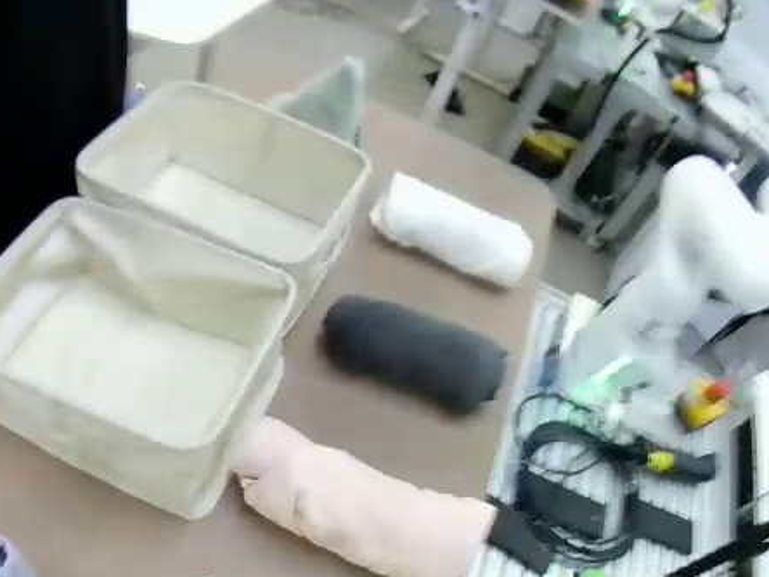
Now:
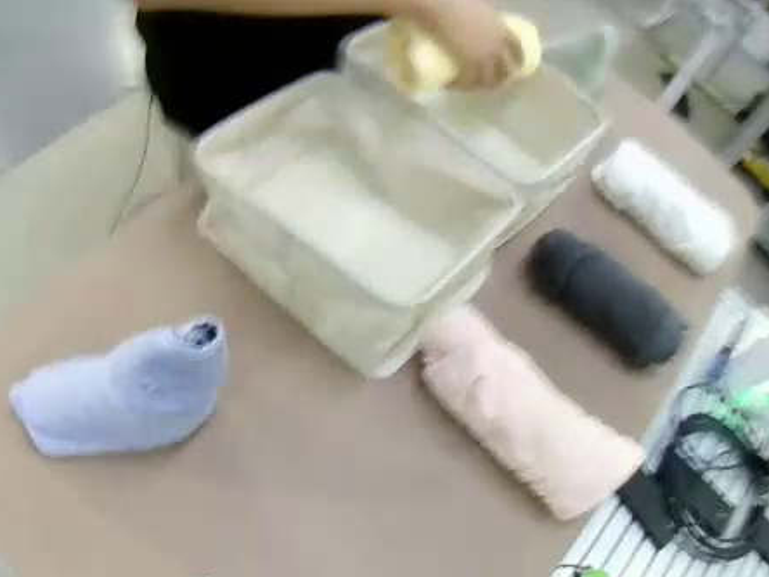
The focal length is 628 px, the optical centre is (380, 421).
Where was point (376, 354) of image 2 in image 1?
[189, 497]
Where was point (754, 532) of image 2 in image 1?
[634, 521]
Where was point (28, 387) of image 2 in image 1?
out of view
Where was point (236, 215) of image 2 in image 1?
[4, 394]
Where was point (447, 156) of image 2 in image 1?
[206, 259]
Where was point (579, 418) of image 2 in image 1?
[416, 498]
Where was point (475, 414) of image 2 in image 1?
[308, 527]
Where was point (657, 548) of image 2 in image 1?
[539, 575]
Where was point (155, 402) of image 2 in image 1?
out of view
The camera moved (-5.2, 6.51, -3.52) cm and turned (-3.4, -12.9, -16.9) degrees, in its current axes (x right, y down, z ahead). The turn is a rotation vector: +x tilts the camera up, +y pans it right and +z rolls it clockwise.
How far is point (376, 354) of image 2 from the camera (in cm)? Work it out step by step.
Same point in image 1: (189, 497)
Lens distortion: small
With the camera's turn undone = (189, 497) rotated by (3.4, 12.9, 16.9) degrees = (327, 422)
Parallax in y = 422 - 354 = 68 px
Pixels from centre = 422 - 421 = 1 px
Depth = (focal length * move down - pixels from centre * move ahead) / parallax = (628 * 6.51 - 1 * (-3.52)) / 68 = (4088.28 - (-3.52)) / 68 = 4091.8 / 68 = 60.2 cm
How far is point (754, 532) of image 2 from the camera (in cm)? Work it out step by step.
Same point in image 1: (634, 521)
Lens distortion: too large to triangulate
Depth ~ 84.3 cm
